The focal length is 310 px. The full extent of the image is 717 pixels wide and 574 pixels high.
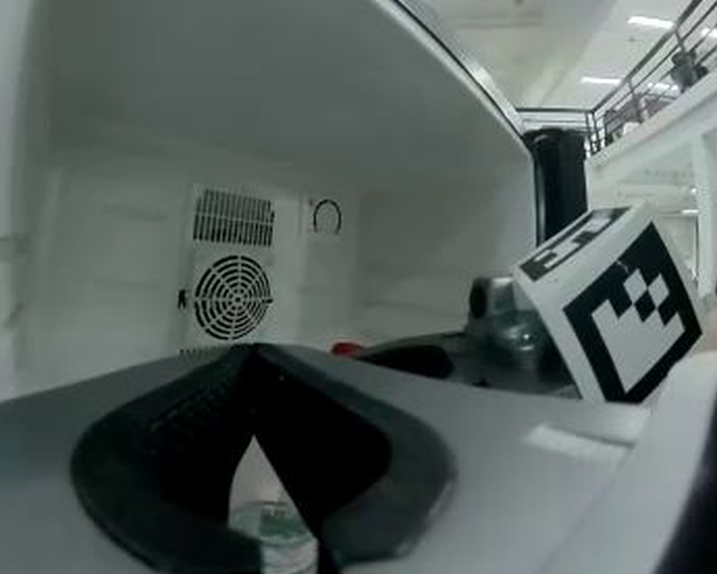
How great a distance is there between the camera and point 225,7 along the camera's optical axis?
0.257 feet

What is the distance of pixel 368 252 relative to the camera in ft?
1.332

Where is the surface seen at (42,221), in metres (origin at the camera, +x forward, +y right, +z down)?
(0.144, -0.216, -0.031)

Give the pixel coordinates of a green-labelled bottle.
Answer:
[275,560]

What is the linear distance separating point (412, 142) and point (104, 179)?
0.247 meters

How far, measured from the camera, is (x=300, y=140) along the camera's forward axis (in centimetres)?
22.4

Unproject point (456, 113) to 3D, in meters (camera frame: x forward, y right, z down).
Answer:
(0.188, 0.069, -0.106)

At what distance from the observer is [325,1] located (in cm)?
8.5

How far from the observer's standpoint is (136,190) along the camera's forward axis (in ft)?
0.648

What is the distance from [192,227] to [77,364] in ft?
0.497

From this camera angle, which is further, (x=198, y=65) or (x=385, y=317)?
(x=385, y=317)

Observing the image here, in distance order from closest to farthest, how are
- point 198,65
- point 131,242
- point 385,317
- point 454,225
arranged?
point 198,65 → point 131,242 → point 454,225 → point 385,317

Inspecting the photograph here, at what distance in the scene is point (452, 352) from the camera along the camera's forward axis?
0.620 ft

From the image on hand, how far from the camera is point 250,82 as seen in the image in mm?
136

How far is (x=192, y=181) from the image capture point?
9.24 inches

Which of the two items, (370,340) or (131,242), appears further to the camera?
(370,340)

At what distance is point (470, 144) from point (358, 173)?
0.122m

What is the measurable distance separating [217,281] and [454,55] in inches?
9.81
